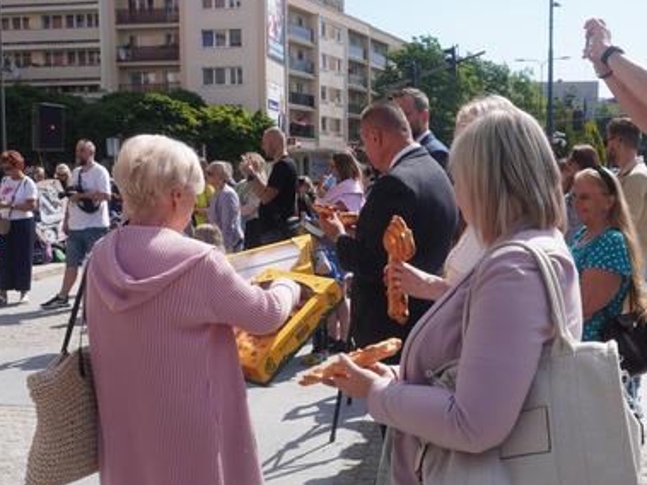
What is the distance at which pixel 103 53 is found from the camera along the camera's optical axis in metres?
68.3

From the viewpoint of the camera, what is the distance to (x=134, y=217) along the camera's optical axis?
2.70 m

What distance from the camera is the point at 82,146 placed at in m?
10.4

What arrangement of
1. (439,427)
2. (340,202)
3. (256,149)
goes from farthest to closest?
(256,149), (340,202), (439,427)

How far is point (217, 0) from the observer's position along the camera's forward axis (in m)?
66.0

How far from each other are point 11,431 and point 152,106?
51732mm

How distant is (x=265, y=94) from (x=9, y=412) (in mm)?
59787

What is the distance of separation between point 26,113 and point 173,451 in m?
54.3

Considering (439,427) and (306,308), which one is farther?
(306,308)

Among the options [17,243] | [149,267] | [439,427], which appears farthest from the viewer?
[17,243]

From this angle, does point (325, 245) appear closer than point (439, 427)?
No

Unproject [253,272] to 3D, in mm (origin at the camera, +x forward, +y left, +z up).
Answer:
(4603, 384, -166)

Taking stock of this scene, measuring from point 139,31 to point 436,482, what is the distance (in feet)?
232

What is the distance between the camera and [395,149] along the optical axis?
404cm

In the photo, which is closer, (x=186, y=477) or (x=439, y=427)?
(x=439, y=427)

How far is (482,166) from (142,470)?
143 cm

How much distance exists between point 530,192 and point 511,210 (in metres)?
0.06

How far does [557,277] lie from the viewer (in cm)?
187

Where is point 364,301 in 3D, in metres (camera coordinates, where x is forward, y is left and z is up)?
(4.09, -0.21, -0.29)

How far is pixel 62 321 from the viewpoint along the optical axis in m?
9.85

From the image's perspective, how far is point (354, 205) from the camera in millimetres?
7395

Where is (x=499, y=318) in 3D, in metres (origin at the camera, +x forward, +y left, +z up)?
(1.76, -0.38, -0.17)

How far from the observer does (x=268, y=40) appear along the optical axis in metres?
65.1
